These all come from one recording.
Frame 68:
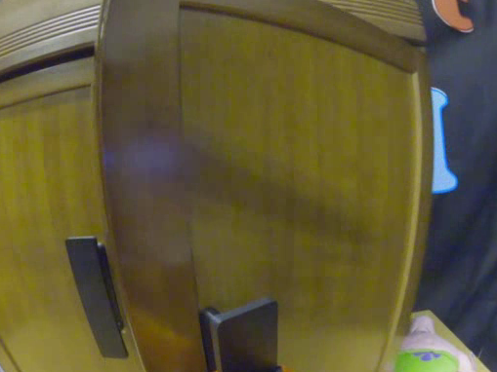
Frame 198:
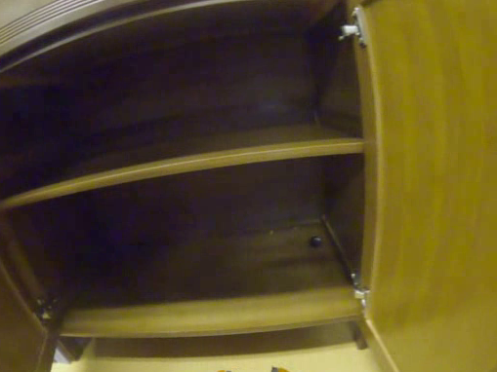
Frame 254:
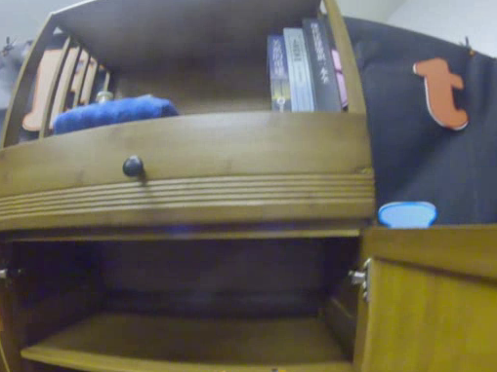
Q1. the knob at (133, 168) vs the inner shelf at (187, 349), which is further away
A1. The inner shelf

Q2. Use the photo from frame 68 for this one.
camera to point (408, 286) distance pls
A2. Approx. 28.9 centimeters

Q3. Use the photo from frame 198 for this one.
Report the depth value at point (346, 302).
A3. Approx. 46.9 centimeters

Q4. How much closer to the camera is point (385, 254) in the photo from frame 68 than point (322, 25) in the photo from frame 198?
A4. 15.4 centimeters

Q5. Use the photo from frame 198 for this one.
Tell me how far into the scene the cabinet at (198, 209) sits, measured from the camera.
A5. Approx. 75.9 centimeters

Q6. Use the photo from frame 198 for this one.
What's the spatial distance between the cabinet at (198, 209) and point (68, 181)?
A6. Approx. 40.2 centimeters

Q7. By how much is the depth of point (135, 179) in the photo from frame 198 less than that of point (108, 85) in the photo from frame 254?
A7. 47.2 centimeters

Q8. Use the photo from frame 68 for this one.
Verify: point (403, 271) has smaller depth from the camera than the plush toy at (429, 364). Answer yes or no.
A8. Yes

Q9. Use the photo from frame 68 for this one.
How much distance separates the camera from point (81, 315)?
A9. Approx. 26.5 centimeters

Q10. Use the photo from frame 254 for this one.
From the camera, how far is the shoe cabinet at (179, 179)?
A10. Approx. 34.5 centimeters

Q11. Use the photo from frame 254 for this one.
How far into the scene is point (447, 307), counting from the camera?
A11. Approx. 18.3 centimeters

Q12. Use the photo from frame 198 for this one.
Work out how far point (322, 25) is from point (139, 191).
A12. Approx. 57.1 centimeters

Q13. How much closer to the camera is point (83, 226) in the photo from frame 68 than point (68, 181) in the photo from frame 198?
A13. 13.9 centimeters

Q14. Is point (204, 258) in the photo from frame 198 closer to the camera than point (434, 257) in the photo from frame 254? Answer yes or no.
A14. No

